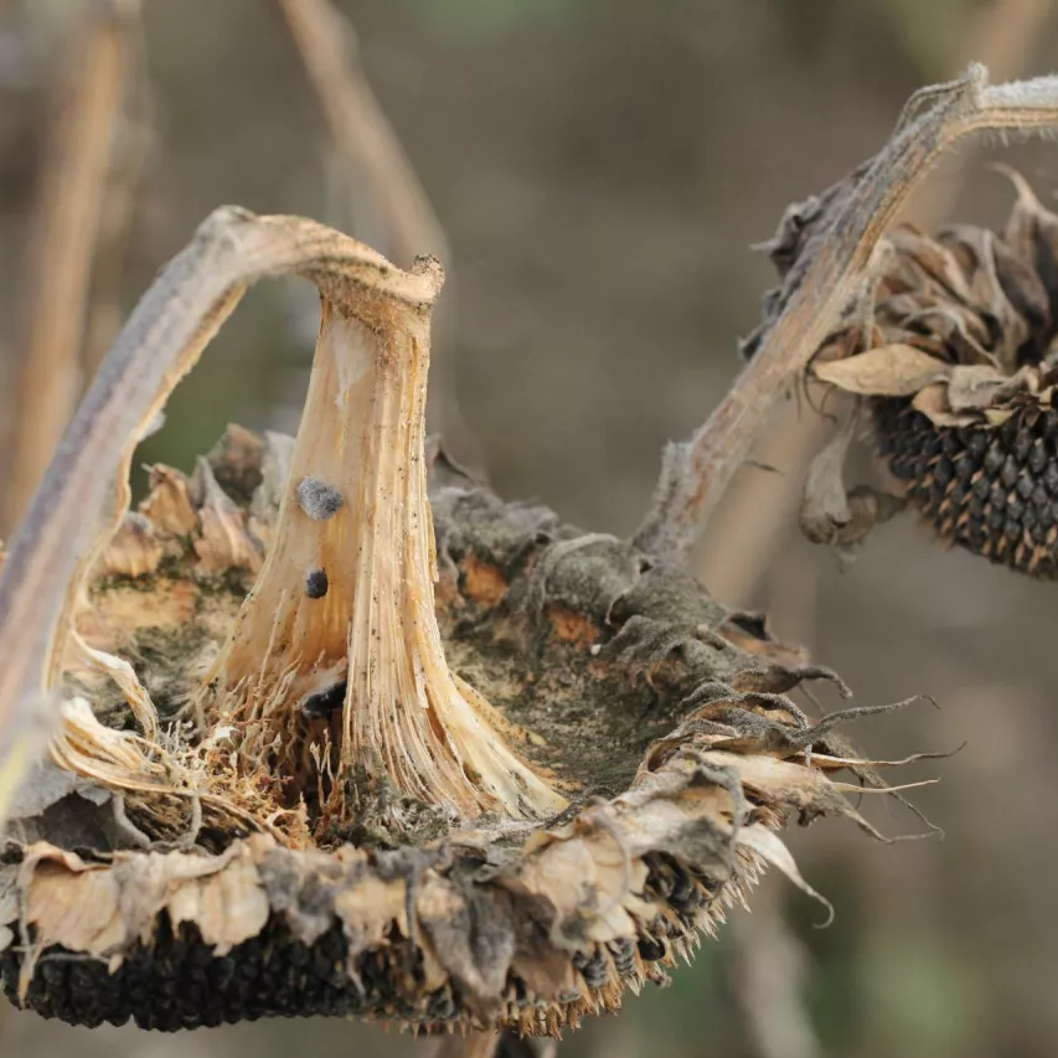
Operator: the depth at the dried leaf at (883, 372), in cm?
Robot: around 46.9cm
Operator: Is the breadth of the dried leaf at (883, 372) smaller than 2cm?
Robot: yep
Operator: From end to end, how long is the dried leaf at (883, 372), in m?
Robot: around 0.025m
